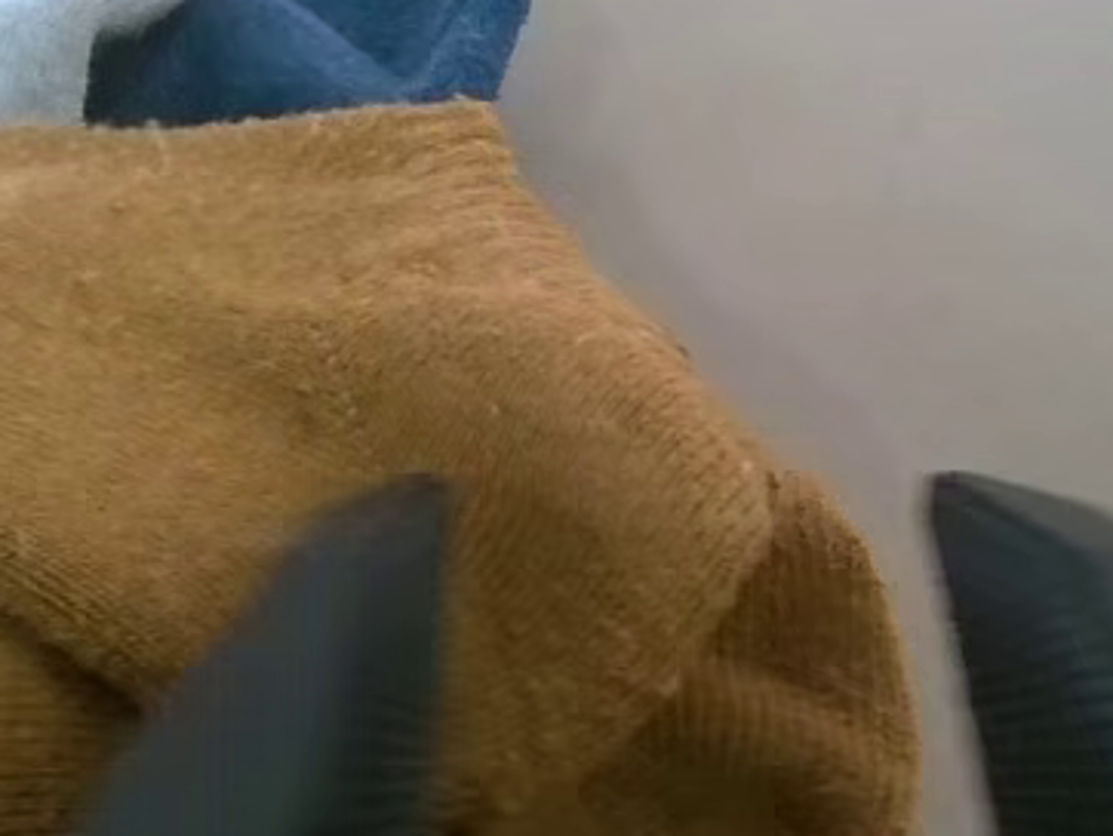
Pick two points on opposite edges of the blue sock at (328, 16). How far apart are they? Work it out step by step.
Physical size ~ 6.4 cm
Opposite edges: (142, 32), (531, 0)
Size in the image = sqrt((531 - 142)**2 + (32 - 0)**2) = 390 px
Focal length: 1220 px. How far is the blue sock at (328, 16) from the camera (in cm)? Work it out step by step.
Distance = focal length * physical size / size in the image = 1220 * 6.4 / 390 = 20.0 cm
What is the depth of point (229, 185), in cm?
14.1
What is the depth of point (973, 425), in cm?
14.1
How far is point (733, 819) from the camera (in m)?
0.10
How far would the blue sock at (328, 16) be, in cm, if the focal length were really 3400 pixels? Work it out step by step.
Distance = focal length * physical size / size in the image = 3400 * 6.4 / 390 = 55.8 cm
